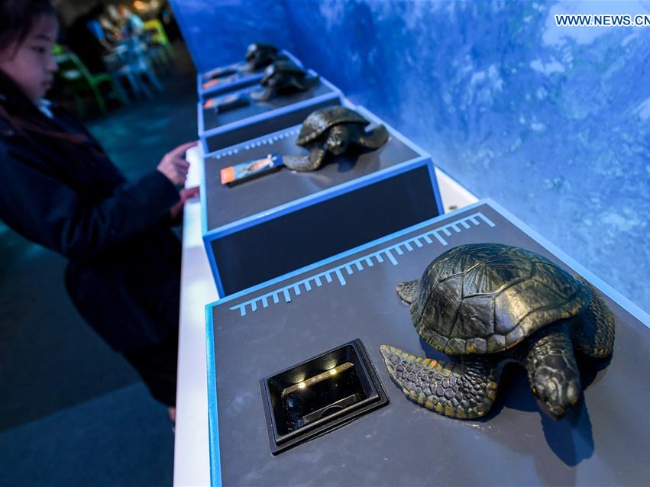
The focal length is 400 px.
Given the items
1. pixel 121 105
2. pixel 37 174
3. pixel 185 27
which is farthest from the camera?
pixel 121 105

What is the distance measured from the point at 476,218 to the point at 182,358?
715 millimetres

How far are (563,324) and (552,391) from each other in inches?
3.5

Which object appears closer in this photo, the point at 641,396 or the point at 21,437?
the point at 641,396

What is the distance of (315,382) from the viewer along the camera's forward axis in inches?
22.0

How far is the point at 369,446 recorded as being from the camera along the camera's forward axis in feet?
1.55

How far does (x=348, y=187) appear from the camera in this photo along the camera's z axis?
931 millimetres

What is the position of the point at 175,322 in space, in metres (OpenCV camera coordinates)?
(-0.43, 0.23, 1.16)

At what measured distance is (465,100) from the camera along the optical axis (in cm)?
115

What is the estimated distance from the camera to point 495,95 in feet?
3.32

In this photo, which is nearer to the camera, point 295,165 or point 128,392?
point 295,165

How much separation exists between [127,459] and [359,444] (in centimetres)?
111

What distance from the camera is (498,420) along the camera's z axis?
464mm

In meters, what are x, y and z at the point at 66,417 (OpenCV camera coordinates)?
(-0.92, 0.62, 1.44)

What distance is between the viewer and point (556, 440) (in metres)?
0.43

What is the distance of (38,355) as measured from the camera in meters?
1.85

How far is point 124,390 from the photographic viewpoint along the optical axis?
1.60 m

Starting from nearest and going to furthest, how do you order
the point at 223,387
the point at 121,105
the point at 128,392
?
the point at 223,387
the point at 128,392
the point at 121,105

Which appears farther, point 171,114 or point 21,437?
point 171,114

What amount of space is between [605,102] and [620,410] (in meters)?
0.54

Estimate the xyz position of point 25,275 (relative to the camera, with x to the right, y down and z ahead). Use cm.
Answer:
(-185, 20, 250)

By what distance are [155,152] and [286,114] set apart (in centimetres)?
272

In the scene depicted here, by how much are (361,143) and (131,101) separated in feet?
18.5
